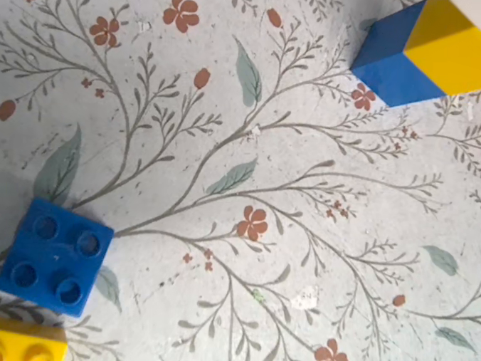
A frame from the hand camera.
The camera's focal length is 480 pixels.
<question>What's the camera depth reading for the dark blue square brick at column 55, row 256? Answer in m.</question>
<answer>0.172 metres</answer>
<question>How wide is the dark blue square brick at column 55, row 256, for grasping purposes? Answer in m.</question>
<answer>0.031 metres</answer>
